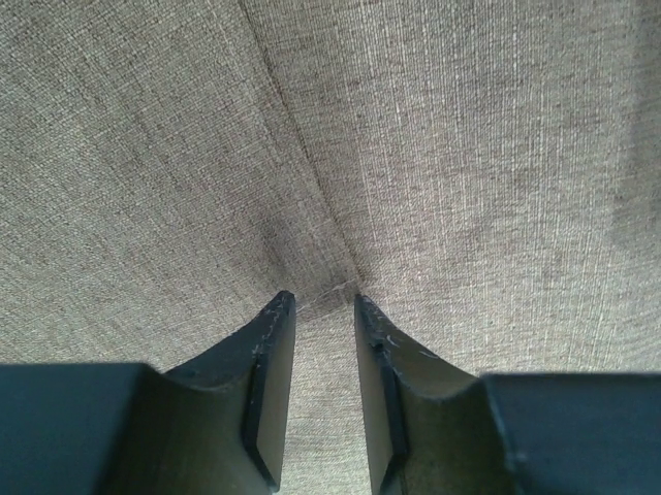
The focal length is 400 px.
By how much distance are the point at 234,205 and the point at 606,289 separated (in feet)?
0.496

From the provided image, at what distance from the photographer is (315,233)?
147 millimetres

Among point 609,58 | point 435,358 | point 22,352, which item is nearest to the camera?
point 435,358

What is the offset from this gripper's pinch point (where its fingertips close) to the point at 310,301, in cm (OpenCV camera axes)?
(-0.7, 0.1, 1.1)

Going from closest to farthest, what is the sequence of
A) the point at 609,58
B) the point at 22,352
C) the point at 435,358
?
the point at 435,358
the point at 609,58
the point at 22,352

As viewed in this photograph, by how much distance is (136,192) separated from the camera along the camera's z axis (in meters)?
0.137

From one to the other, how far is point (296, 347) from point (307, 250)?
0.047m

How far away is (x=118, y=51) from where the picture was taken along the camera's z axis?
117mm

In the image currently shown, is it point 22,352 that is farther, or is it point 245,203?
point 22,352

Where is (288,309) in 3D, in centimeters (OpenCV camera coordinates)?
(-1.4, 1.9, 12.9)

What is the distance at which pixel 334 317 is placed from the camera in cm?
16.4

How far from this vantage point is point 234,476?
0.069 metres

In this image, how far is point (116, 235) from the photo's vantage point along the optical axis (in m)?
0.144

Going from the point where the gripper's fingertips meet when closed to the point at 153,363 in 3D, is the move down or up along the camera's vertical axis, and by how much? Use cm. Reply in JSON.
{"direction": "down", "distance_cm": 2.9}

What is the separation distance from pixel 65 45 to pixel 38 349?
122 mm

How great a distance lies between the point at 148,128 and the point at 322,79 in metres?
0.057

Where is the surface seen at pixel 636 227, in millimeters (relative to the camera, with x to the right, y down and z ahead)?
(115, -9, 150)

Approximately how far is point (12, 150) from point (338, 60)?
0.108m

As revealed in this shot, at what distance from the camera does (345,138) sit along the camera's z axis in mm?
131

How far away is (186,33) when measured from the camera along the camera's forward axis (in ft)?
0.379

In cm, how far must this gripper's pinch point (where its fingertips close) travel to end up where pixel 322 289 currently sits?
1.0

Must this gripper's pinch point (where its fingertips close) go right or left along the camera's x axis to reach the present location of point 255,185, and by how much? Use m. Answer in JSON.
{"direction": "left", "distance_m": 0.024}

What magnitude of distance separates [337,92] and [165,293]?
99 mm

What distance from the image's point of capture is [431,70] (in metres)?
0.122

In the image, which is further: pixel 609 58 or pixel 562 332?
pixel 562 332

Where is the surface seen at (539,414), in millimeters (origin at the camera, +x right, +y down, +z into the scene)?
(17, 13, 32)
